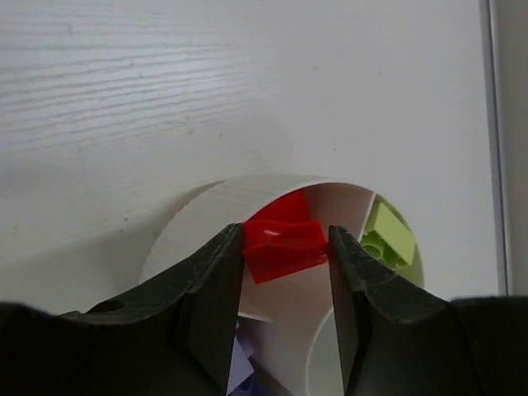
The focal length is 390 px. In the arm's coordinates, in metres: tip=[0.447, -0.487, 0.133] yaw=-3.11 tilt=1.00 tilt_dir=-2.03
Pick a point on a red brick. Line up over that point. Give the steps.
Red brick: pixel (277, 257)
Spot straight below the gripper: (284, 233)
Gap right in the picture ≈ -0.006 m
Gap up in the picture ≈ -0.008 m
Picture right, in the arm's axes = (cos(yaw), sin(yaw)) = (cos(-3.11), sin(-3.11)) = (-1.000, -0.032)
Picture up, in the arm's axes = (-sin(yaw), cos(yaw)) = (0.032, -1.000)
Move = gap right · picture right + gap up · picture up = -0.006 · (-1.000, -0.032) + (-0.008) · (0.032, -1.000) = (0.006, 0.008) m
Goal = tip + move = (0.447, -0.487) + (0.006, 0.008) = (0.453, -0.479) m
Distance to move = √(0.006² + 0.008²) = 0.010 m
Lined up before moving (within 0.02 m)? 0.010 < 0.02, so yes
